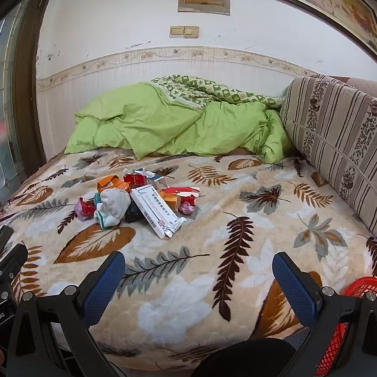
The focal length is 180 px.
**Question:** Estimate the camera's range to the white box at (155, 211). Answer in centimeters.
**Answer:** 33.9 cm

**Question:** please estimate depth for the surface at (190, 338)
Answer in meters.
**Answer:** 0.176 m

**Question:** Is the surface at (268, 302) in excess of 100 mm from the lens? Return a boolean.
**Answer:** true

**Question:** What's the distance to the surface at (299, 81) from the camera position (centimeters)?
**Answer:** 55.0 cm

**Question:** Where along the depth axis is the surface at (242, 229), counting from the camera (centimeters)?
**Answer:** 34.2 cm

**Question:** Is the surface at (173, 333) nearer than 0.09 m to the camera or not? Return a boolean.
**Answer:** false

